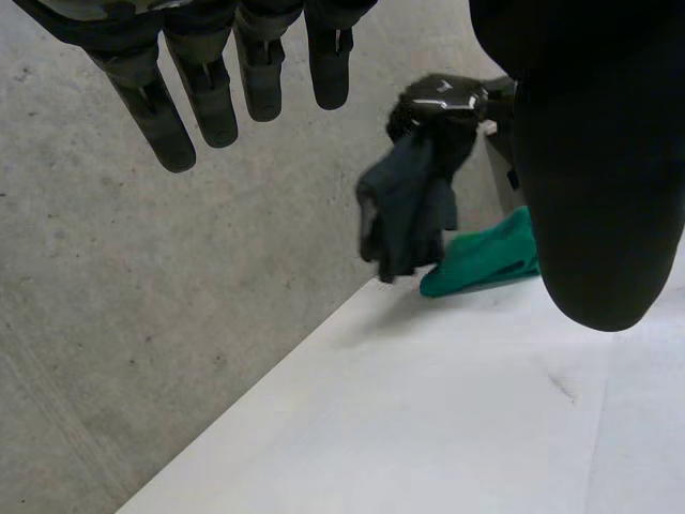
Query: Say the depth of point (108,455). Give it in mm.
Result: ~554 mm
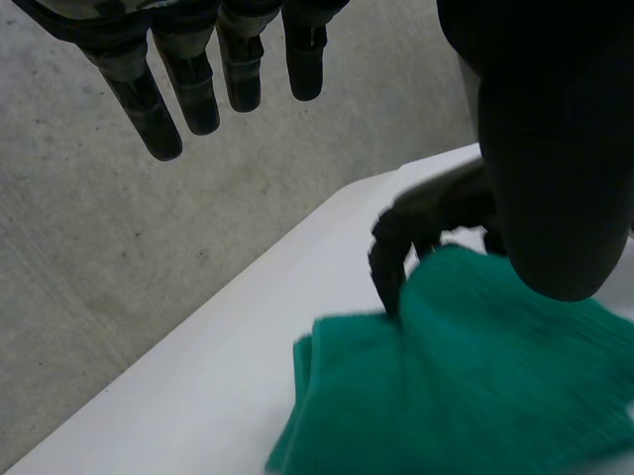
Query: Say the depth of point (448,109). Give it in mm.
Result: ~1467 mm
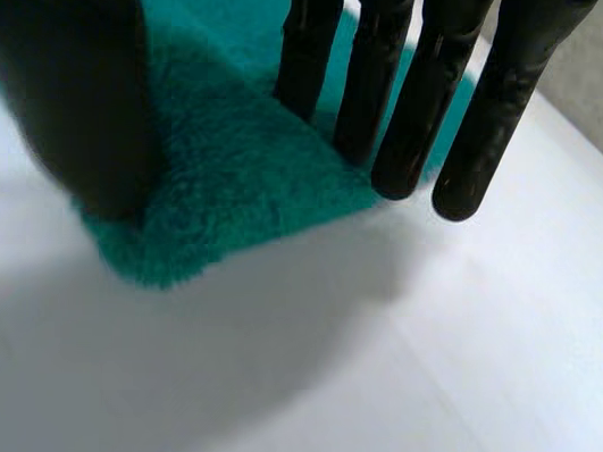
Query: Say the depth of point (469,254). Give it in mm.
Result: ~201 mm
